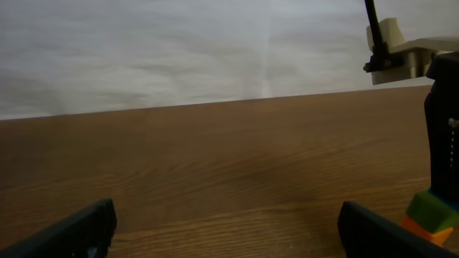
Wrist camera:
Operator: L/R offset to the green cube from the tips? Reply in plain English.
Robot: Centering the tool tip on the green cube calls for a sideways translation of 18.6 centimetres right.
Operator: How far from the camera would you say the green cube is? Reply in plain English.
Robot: The estimated depth of the green cube from the camera is 21.1 centimetres.
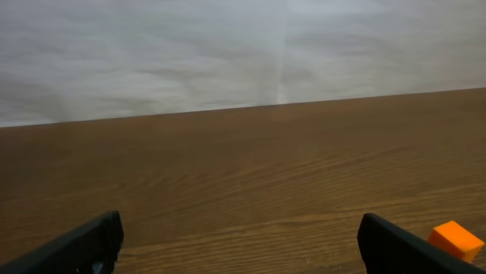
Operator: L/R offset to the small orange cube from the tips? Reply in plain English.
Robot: Centering the tool tip on the small orange cube calls for a sideways translation of 18.6 centimetres right.
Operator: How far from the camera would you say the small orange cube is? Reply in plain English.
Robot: The estimated depth of the small orange cube from the camera is 21.9 centimetres.
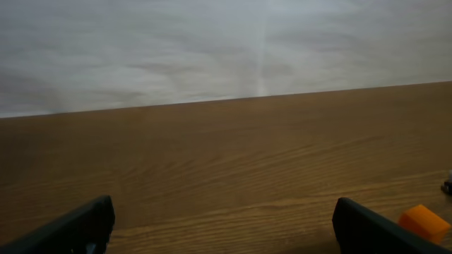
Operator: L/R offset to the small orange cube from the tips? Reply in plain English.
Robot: Centering the tool tip on the small orange cube calls for a sideways translation of 18.8 centimetres right.
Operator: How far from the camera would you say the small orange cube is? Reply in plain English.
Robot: The estimated depth of the small orange cube from the camera is 22.2 centimetres.
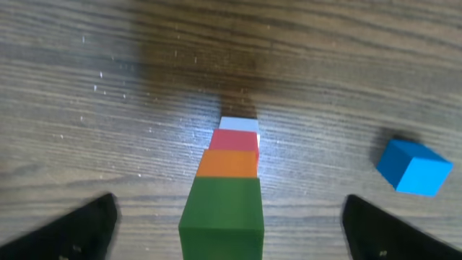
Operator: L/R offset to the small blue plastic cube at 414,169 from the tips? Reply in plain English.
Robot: Centering the tool tip on the small blue plastic cube at 414,169 calls for a sideways translation of 11.5 centimetres right.
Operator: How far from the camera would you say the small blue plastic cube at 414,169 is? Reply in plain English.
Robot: The estimated depth of the small blue plastic cube at 414,169 from the camera is 14.7 centimetres.
